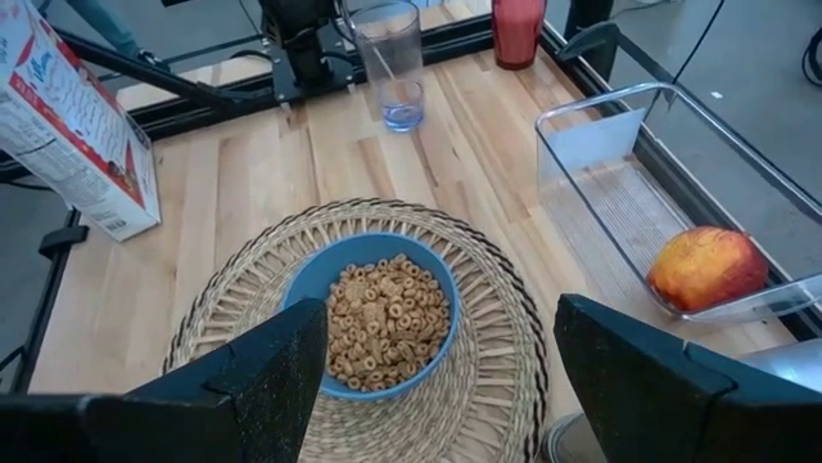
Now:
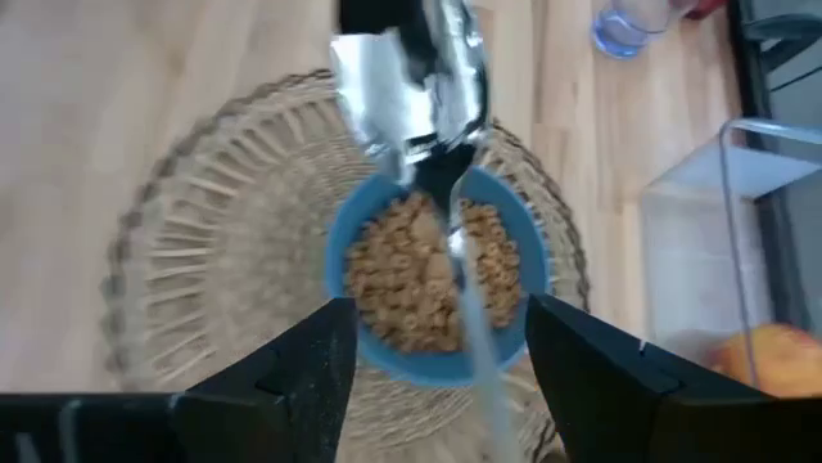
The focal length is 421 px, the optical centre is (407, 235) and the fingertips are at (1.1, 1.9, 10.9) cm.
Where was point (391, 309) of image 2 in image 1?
[353, 362]
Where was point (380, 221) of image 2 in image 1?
[327, 303]
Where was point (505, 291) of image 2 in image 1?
[433, 309]
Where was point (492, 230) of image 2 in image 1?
[408, 271]
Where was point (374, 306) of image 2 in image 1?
[342, 365]
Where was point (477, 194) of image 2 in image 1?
[388, 253]
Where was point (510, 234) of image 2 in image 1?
[422, 267]
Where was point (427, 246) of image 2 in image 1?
[358, 301]
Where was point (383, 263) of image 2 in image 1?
[336, 330]
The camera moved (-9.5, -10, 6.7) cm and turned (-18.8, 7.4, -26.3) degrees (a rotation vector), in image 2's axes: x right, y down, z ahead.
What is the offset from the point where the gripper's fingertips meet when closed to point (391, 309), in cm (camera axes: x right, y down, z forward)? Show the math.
Match in image 1: (353, 362)
Lens distortion: small
Without the rotation = (353, 362) rotated by (18.8, -7.4, 26.3) degrees = (281, 177)
Shift in y = 177 - 309 = -132 px
Pixels from centre = 177 - 235 = -58 px
Depth = (focal length * move down - pixels from centre * move ahead) / shift = (421 * (-10) - (-58) * 6.7) / (-132) = (-4210 - (-388.6)) / (-132) = -3821.4 / (-132) = 28.9 cm
Right of the camera = (x - centre x) * depth / focal length = (391 - 407) * 28.9 / 421 = -1.1 cm
Down from the camera = (y - centre y) * depth / focal length = (309 - 235) * 28.9 / 421 = 5.1 cm
Offset = (right, down, depth) - fingertips = (-1.1, 5.1, 28.9) - (1.1, 1.9, 10.9) = (-2.2, 3.2, 18.0) cm
If I closed now, would that point be between the fingertips? no
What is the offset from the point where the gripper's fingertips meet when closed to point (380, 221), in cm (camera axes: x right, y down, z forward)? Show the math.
Match in image 1: (327, 303)
Lens distortion: small
Without the rotation = (327, 303) rotated by (18.8, -7.4, 26.3) degrees = (278, 110)
Shift in y = 110 - 221 = -111 px
Pixels from centre = 110 - 235 = -125 px
Depth = (focal length * move down - pixels from centre * move ahead) / shift = (421 * (-10) - (-125) * 6.7) / (-111) = (-4210 - (-837.5)) / (-111) = -3372.5 / (-111) = 30.4 cm
Right of the camera = (x - centre x) * depth / focal length = (380 - 407) * 30.4 / 421 = -1.9 cm
Down from the camera = (y - centre y) * depth / focal length = (221 - 235) * 30.4 / 421 = -1.0 cm
Offset = (right, down, depth) - fingertips = (-1.9, -1.0, 30.4) - (1.1, 1.9, 10.9) = (-3.0, -2.9, 19.5) cm
If I closed now, would that point be between the fingertips? no
